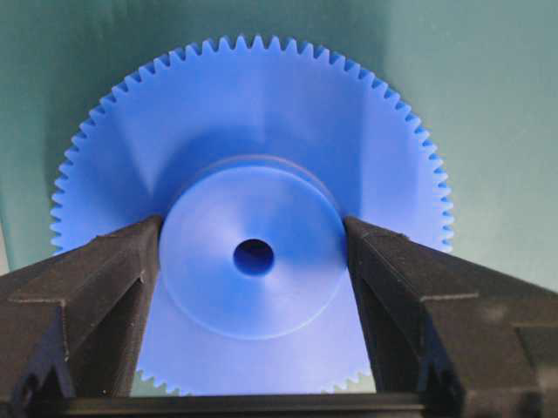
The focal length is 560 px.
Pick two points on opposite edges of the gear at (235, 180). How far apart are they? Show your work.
Physical span ≈ 11.6 cm
Endpoints: (154, 60), (364, 372)
Apparent span = √((364 - 154)² + (372 - 60)²) = 376 px
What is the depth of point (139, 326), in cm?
14.9
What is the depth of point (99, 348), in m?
0.129
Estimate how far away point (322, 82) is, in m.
0.153
